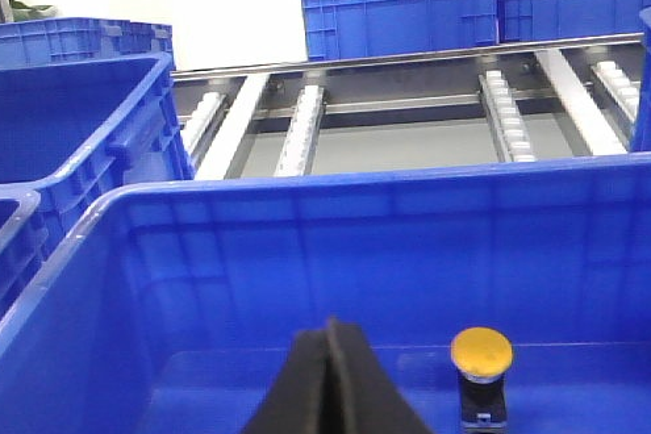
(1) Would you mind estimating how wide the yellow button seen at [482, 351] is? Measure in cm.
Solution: ~4cm
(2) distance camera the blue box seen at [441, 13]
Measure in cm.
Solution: ~136cm
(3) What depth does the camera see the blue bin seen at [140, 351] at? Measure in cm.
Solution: ~49cm
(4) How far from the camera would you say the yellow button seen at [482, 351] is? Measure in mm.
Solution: ~409mm
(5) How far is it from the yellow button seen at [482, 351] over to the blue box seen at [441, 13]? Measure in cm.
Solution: ~108cm
